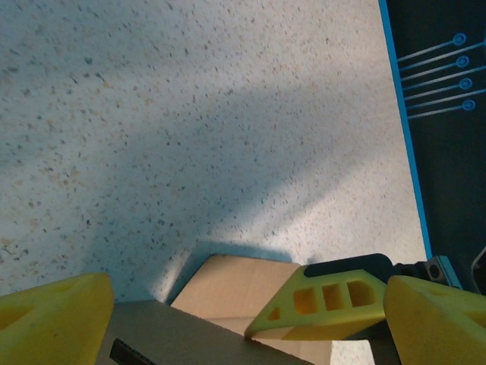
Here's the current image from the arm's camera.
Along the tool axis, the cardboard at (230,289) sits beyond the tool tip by 10 centimeters.
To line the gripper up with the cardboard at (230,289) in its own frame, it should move 1 centimeter left and 10 centimeters down.
